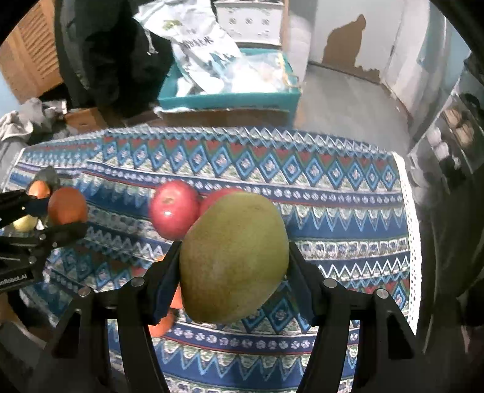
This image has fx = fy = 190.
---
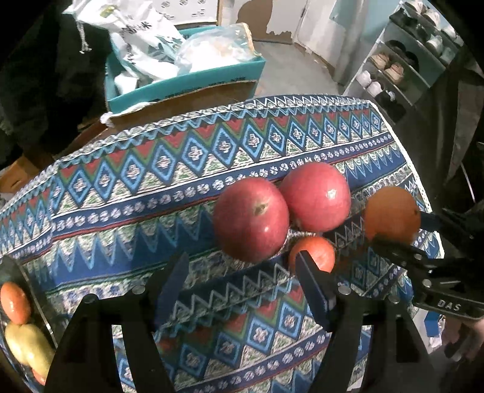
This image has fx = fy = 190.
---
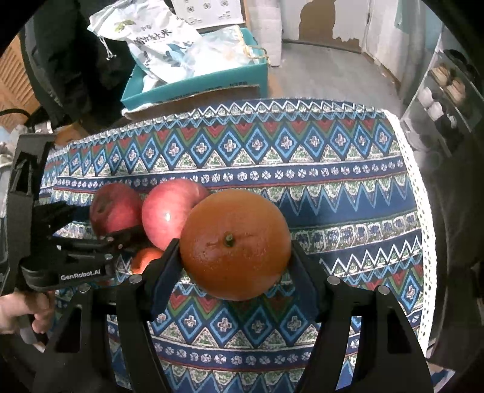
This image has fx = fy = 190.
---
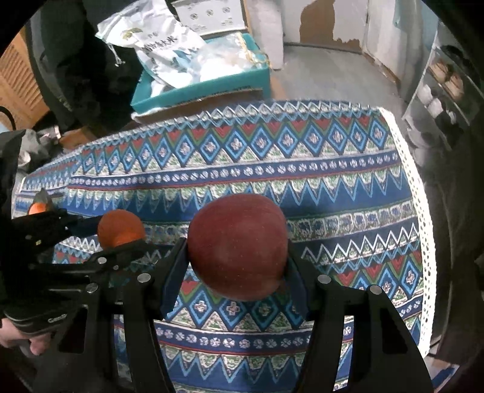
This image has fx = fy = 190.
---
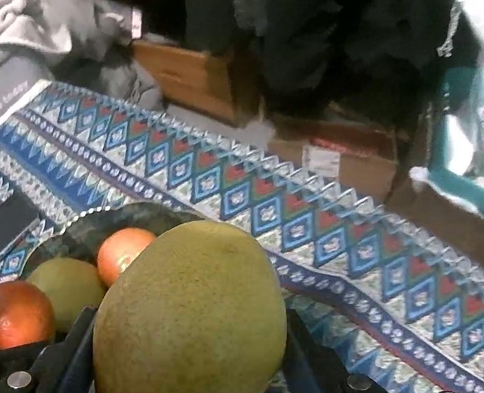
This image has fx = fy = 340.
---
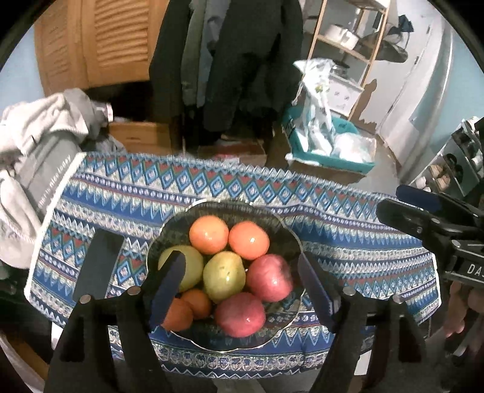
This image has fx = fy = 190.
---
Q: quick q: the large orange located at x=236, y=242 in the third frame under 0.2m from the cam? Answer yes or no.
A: Yes
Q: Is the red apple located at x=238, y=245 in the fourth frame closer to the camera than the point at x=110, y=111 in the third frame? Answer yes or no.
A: Yes
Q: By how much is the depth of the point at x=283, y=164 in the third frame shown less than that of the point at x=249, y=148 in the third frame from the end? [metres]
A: 0.032m
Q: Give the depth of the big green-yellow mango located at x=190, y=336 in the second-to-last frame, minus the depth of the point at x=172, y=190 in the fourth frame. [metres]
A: -0.171m
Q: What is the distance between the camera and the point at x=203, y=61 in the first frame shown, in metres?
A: About 0.396m
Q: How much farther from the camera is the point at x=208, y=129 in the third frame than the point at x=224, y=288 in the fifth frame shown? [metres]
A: 0.146m
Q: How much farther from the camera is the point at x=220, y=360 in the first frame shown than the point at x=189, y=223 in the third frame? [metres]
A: 0.059m
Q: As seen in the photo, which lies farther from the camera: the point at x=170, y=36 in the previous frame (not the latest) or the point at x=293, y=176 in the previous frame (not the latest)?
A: The point at x=170, y=36 in the previous frame (not the latest)
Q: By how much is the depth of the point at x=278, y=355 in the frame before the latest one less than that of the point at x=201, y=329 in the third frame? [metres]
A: 0.066m
